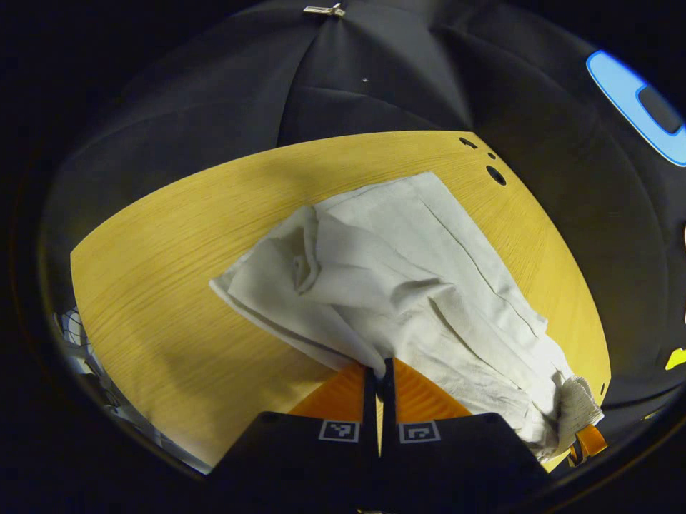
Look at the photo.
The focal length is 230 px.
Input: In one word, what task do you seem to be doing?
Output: Folding
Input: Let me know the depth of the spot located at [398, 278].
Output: About 16.8 centimeters
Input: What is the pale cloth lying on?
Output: On the wooden table
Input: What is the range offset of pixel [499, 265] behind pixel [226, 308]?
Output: About 7.1 centimeters
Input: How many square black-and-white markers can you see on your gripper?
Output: There are two square markers on the gripper.
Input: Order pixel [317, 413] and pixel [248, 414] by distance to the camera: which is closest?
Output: Pixel [317, 413]
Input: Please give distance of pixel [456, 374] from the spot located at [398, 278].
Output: About 9.9 centimeters
